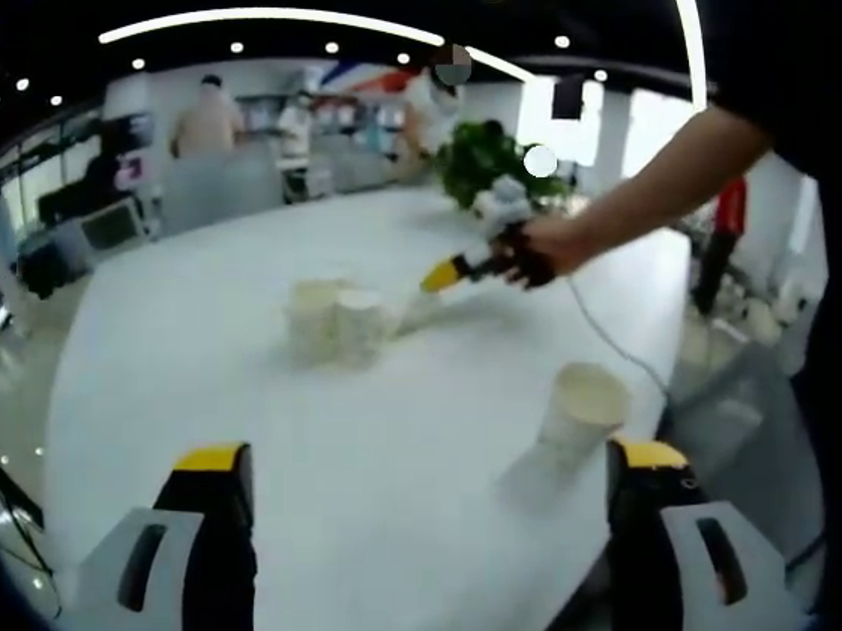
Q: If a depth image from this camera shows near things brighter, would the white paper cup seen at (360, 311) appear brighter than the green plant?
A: yes
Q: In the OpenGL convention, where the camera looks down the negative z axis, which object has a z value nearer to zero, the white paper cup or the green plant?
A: the white paper cup
